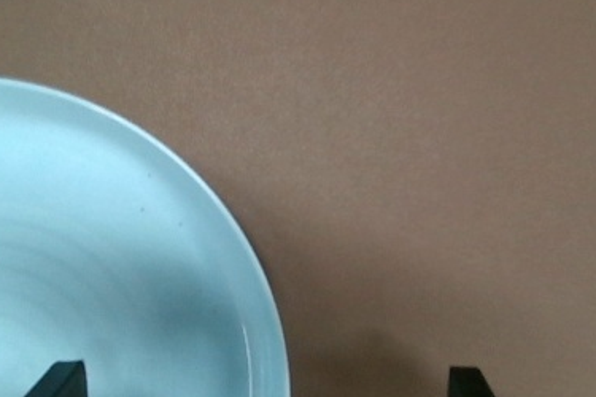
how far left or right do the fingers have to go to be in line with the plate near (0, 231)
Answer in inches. 3.4 in left
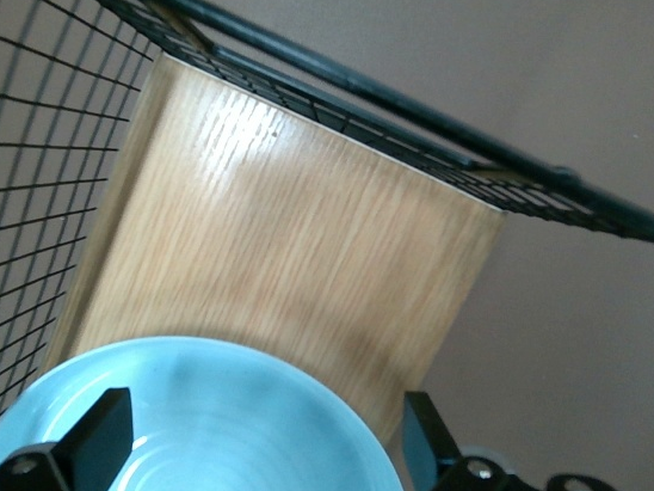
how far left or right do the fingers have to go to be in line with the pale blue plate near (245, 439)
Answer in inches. 0.5 in left
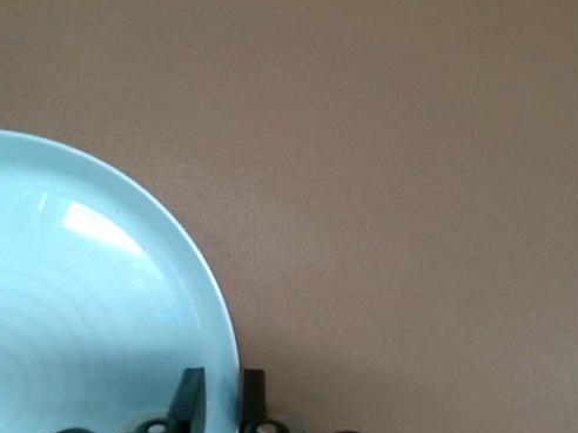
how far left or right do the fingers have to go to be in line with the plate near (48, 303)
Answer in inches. 2.6 in left
